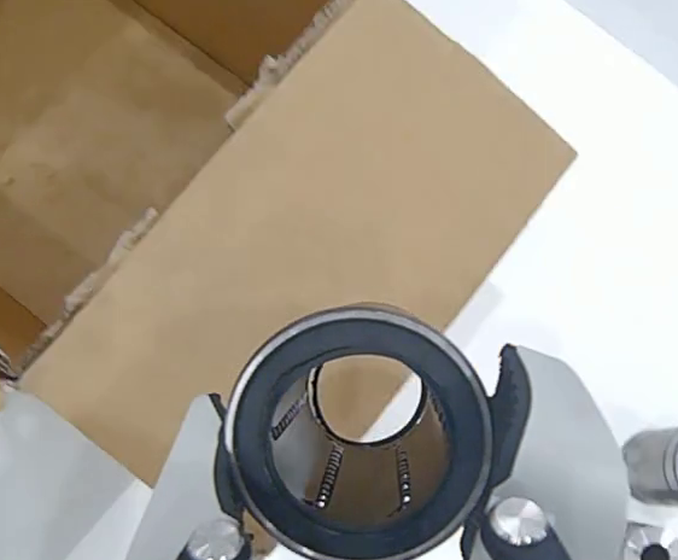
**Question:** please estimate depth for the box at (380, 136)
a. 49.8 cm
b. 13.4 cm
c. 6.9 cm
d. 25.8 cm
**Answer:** d.

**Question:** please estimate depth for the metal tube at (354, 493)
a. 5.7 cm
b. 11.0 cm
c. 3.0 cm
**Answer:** b.

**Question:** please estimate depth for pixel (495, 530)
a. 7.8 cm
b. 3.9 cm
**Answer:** a.

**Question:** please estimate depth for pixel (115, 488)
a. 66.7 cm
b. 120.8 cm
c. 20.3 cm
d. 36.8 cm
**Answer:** d.

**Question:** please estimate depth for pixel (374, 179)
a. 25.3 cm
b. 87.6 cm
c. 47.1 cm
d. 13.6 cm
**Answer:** a.

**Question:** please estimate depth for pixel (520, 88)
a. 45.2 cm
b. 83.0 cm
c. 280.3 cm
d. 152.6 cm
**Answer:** a.

